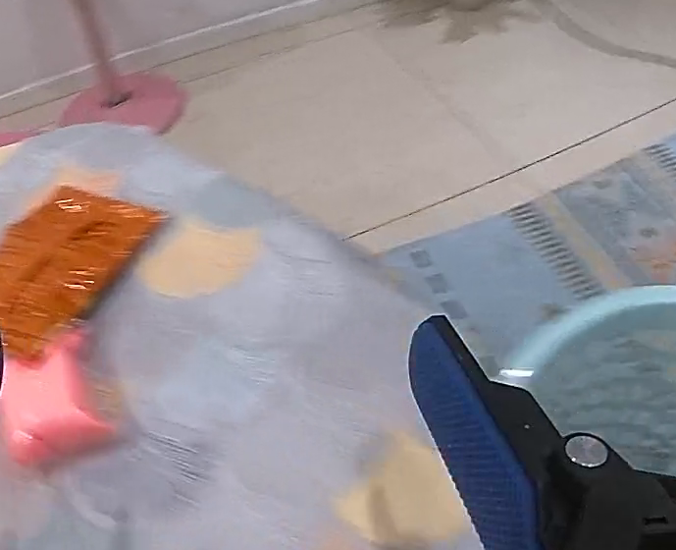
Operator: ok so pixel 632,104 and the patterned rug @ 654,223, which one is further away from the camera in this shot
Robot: Pixel 632,104 is farther.
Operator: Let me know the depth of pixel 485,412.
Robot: 9 centimeters, roughly.
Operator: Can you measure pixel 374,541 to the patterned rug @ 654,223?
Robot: It's about 67 centimeters.
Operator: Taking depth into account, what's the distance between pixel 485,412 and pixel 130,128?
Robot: I get 32 centimeters.
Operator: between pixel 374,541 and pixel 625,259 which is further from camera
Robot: Farther: pixel 625,259
